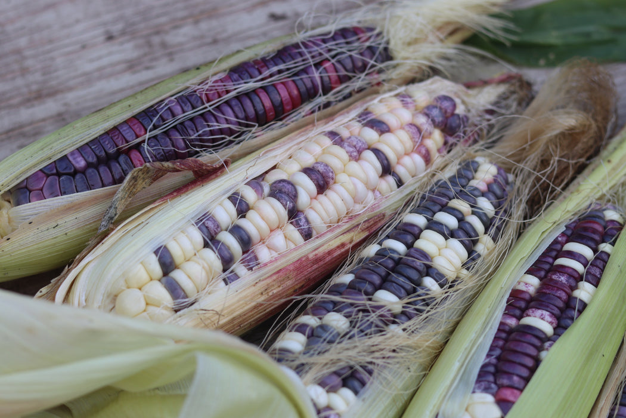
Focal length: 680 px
Need the white and purple corn cob at [214, 111]'s length. (in centimeters) A rough figure will do.
Answer:
16 centimeters
Tell me the distance from the camera to the white and purple corn cob at [214, 111]. (in centimeters) A rough figure will do.
Answer:
27 centimeters
